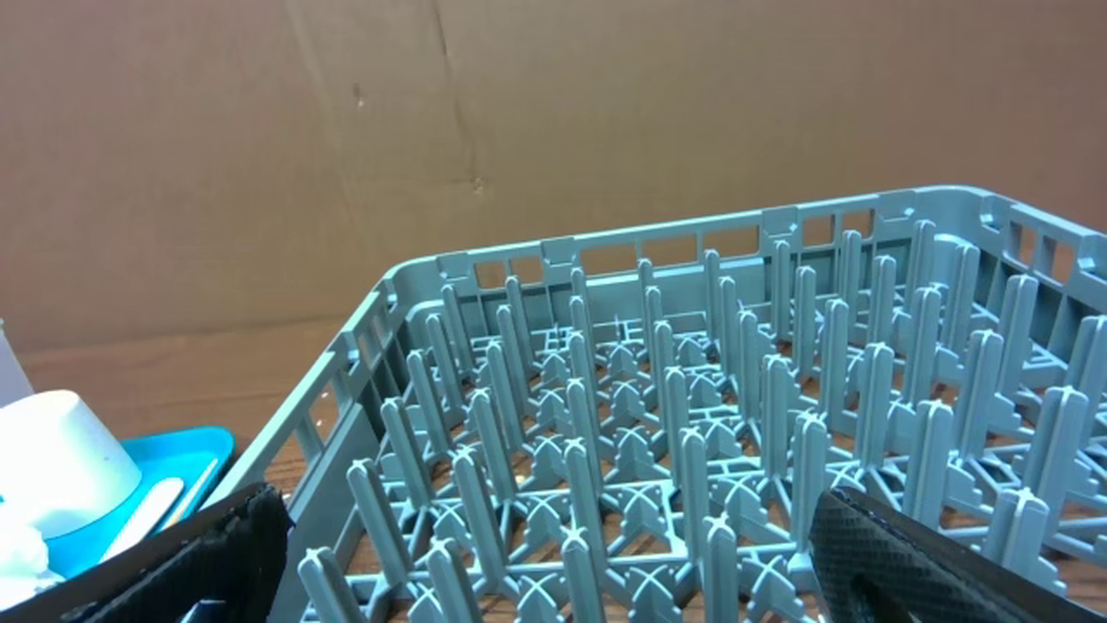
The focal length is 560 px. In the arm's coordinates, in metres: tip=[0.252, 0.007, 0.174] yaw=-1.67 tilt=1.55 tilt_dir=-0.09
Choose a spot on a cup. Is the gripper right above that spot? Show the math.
Cup: pixel (71, 475)
Going straight down, the gripper lands: below the picture
Offset right in the picture ≈ -0.358 m
Offset up in the picture ≈ 0.222 m
Picture right, in the arm's axes = (cos(yaw), sin(yaw)) = (cos(-1.67), sin(-1.67)) = (-0.099, -0.995)
Picture up, in the arm's axes = (-sin(yaw), cos(yaw)) = (0.995, -0.099)
Move = offset right × picture right + offset up × picture up = -0.358 × (-0.099, -0.995) + 0.222 × (0.995, -0.099) = (0.256, 0.334) m
New position = tip + move = (0.252, 0.007) + (0.256, 0.334) = (0.508, 0.341) m
Distance to move = √(0.256² + 0.334²) = 0.421 m
Lined up (within 0.02 m)? 0.421 ≥ 0.02, so no
